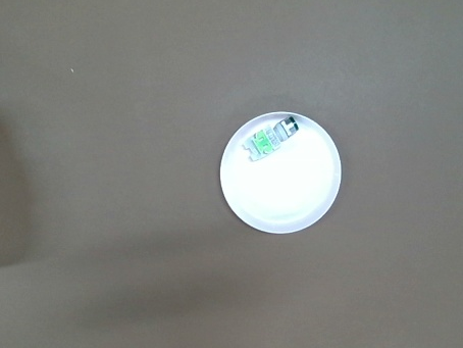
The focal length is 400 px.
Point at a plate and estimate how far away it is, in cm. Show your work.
Pixel: (279, 193)
Opposite edges: (220, 172), (341, 172)
Size in pixels = 341 − 220 = 121 px
True size ≈ 18.4 cm
Depth = focal length × true size / size in pixels = 400 × 18.4 / 121 = 60.8 cm
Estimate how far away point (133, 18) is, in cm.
58.2
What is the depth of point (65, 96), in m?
0.60
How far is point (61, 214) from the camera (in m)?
0.63
